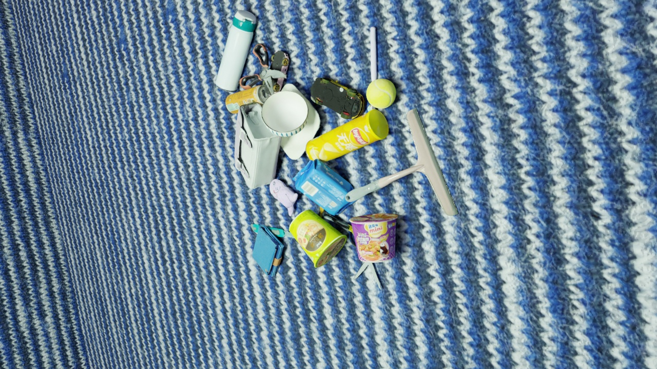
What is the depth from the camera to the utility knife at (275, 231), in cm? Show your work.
Edge pixels: (251, 227), (292, 235)
True span across the view ≈ 12.5 cm
Span in the image = √((292 − 251)² + (235 − 227)²) = 42 px
Focal length ≈ 470 px
Depth = focal length × true span ÷ span in the image = 470 × 12.5 ÷ 42 = 139.9 cm
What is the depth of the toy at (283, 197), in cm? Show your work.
Edge pixels: (270, 182), (294, 211)
True span across the view ≈ 10.4 cm
Span in the image = √((294 − 270)² + (211 − 182)²) = 38 px
Depth = focal length × true span ÷ span in the image = 470 × 10.4 ÷ 38 = 128.6 cm
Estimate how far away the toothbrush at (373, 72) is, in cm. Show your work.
Edge pixels: (374, 26), (373, 107)
True span across the view ≈ 18.6 cm
Span in the image = √((374 − 373)² + (107 − 26)²) = 81 px
Depth = focal length × true span ÷ span in the image = 470 × 18.6 ÷ 81 = 107.9 cm
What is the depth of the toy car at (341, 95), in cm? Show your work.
Edge pixels: (311, 85), (364, 111)
True span across the view ≈ 14.1 cm
Span in the image = √((364 − 311)² + (111 − 85)²) = 59 px
Depth = focal length × true span ÷ span in the image = 470 × 14.1 ÷ 59 = 112.3 cm
